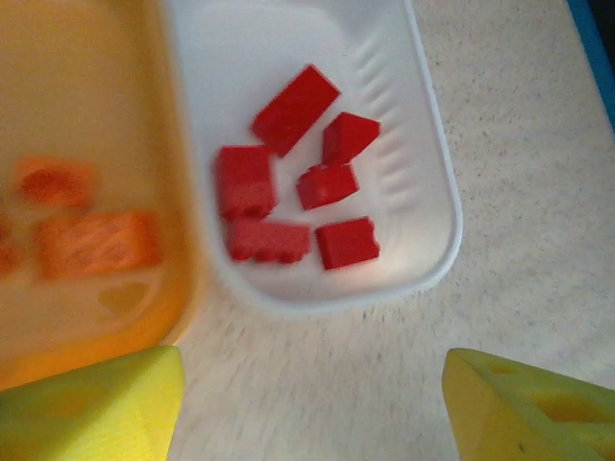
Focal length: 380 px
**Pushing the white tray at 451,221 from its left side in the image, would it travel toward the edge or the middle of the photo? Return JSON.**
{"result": "the edge"}

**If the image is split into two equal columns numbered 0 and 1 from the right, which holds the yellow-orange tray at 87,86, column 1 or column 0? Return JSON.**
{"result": "column 1"}

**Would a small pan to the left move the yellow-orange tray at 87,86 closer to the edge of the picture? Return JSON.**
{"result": "no"}

